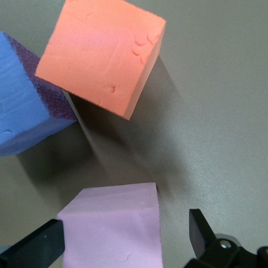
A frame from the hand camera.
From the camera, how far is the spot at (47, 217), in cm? about 19.1 cm
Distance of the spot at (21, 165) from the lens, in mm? about 190 mm
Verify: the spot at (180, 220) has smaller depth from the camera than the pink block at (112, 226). no
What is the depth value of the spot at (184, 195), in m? about 0.186 m
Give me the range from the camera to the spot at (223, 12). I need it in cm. about 17.9 cm
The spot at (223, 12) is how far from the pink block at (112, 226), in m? about 0.188 m
